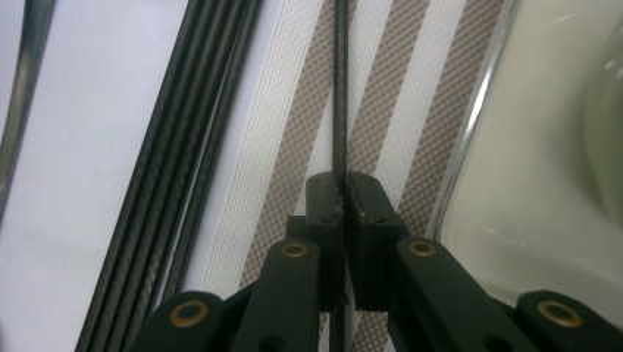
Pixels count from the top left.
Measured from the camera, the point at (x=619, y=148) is 101 mm away.
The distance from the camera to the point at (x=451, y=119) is 107 mm.
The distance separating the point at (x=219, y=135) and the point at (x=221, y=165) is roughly 11 mm.
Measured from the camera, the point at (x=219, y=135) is 115 mm away.
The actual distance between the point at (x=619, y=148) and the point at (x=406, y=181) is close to 67 mm.
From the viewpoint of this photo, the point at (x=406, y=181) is 109 mm away.
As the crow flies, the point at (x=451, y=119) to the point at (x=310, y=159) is 49 mm.
